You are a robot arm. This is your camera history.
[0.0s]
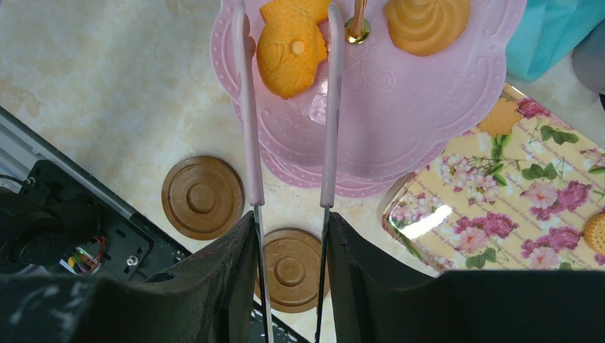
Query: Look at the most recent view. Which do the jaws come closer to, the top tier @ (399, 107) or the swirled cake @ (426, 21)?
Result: The top tier.
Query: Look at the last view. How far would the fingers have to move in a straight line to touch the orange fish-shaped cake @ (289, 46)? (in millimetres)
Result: 84 millimeters.
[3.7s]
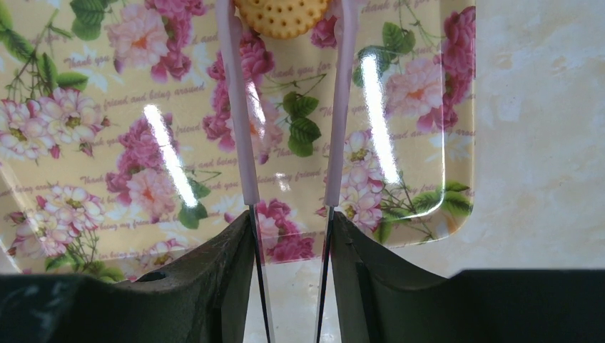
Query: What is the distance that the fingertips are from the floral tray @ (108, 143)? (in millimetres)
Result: 124 millimeters.
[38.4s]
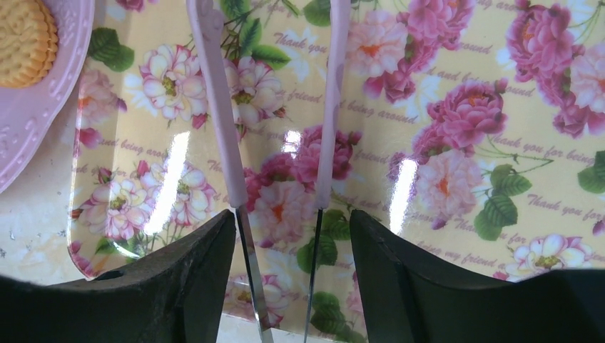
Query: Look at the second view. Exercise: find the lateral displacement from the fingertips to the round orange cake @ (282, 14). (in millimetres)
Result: Left by 6 millimeters.
